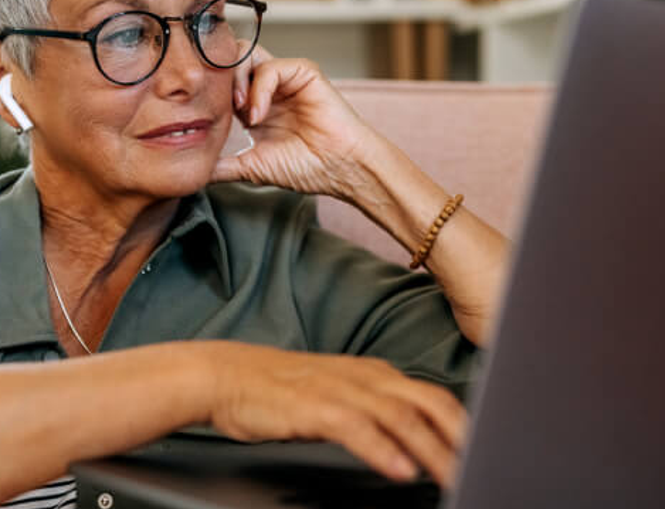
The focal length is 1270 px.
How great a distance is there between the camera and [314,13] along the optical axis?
3.18 metres

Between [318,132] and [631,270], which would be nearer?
[631,270]

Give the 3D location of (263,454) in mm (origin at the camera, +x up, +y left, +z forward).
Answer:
(-139, 48, 884)

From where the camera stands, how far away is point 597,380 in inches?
23.0

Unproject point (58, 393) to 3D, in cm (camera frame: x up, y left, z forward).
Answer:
(-8, 16, 75)

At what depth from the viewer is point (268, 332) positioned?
1.18 meters

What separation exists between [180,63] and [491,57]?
2039 mm

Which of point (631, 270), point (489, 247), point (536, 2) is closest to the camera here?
point (631, 270)

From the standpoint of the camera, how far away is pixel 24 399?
0.74 metres

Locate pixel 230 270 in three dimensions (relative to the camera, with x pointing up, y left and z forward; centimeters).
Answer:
(-1, 10, 121)

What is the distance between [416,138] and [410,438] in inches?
29.4

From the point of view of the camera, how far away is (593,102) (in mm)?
538

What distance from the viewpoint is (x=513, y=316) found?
1.77 feet

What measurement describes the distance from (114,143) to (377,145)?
10.0 inches

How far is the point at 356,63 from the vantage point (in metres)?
3.57

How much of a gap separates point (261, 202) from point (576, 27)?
79 centimetres

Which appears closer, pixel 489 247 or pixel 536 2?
pixel 489 247

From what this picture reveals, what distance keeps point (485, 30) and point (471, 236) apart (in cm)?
212

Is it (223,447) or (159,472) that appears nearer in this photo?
(159,472)

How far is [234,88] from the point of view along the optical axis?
4.14ft

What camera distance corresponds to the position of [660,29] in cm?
55

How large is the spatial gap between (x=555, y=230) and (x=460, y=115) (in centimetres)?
90

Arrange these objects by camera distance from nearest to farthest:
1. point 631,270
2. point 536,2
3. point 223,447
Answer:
point 631,270
point 223,447
point 536,2
